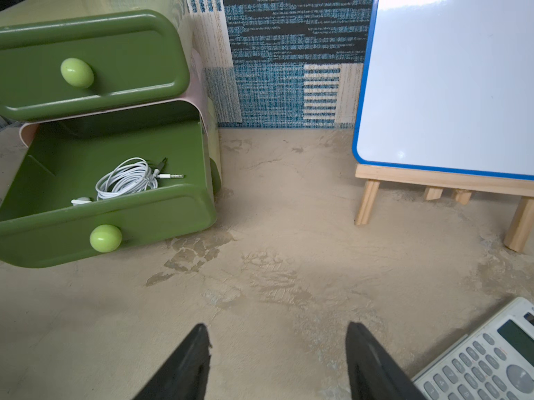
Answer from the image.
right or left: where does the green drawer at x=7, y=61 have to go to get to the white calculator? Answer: Right
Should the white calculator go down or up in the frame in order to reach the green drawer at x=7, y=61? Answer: Up
